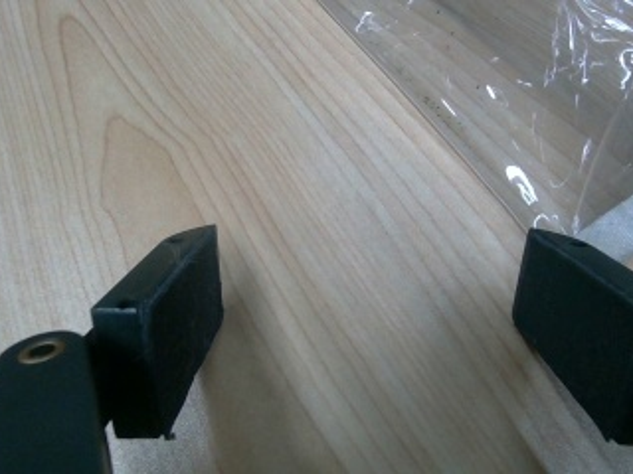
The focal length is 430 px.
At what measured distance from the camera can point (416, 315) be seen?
103mm

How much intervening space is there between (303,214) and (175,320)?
5.4cm

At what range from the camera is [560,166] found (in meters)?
0.12

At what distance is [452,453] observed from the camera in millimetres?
89

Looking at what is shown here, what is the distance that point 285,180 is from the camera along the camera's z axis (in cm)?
12.3

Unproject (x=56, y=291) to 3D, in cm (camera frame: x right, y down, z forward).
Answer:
(-6.5, 1.4, 10.8)

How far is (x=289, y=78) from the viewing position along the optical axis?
5.62 inches

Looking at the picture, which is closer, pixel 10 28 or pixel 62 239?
pixel 62 239

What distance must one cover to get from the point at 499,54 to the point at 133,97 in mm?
124

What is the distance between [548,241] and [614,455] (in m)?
0.05

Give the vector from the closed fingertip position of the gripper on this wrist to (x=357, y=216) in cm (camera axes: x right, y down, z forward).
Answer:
(0.0, -1.2, 0.4)

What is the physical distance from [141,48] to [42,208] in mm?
68

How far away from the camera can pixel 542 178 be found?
0.12 metres

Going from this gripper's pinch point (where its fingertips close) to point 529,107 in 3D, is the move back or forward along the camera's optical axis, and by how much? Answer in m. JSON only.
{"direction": "forward", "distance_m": 0.022}

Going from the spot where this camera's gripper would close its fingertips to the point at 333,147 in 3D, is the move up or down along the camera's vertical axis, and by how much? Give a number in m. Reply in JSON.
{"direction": "up", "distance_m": 0.033}

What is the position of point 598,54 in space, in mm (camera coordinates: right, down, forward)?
(98, -63, 146)

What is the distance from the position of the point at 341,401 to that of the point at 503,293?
48mm

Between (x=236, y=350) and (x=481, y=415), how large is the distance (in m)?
0.06

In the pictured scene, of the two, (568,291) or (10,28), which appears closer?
(568,291)

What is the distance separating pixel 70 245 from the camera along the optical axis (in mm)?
114

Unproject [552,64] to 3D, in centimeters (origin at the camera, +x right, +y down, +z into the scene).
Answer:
(8.0, -5.9, 14.4)

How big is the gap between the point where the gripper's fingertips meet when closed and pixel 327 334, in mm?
22

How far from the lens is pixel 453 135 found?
129 millimetres

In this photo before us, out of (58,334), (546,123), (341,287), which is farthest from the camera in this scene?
(546,123)

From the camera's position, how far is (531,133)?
0.13 meters

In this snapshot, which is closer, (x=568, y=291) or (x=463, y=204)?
(x=568, y=291)

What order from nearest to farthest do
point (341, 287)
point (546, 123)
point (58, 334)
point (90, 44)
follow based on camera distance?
point (58, 334)
point (341, 287)
point (546, 123)
point (90, 44)
